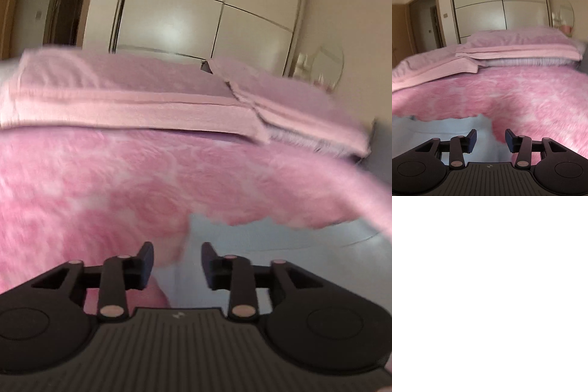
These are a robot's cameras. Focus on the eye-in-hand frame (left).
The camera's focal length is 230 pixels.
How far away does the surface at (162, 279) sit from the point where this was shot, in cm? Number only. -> 19.7
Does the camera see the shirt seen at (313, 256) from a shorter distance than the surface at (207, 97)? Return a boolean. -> True
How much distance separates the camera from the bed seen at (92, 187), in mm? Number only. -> 298
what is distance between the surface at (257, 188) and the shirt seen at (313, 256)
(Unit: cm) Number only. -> 18.4
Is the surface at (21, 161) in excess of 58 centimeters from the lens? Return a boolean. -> False
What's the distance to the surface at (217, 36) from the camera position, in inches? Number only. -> 66.0
